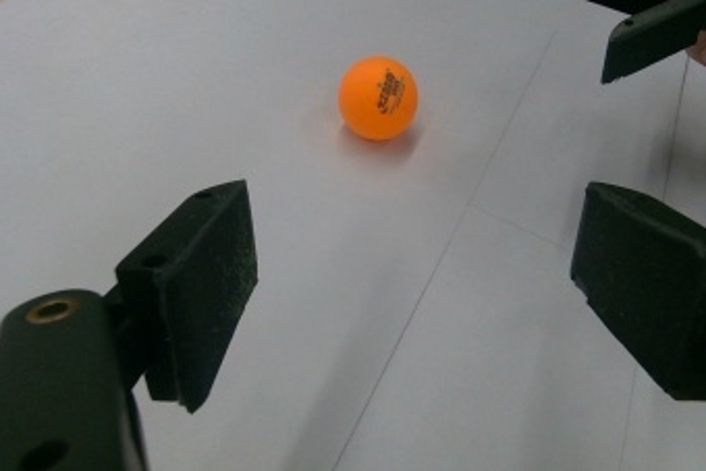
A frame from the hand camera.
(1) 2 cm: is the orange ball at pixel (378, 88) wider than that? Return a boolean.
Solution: True
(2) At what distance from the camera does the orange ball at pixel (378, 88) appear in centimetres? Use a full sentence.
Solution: The distance from the camera to the orange ball at pixel (378, 88) is 20.9 cm.
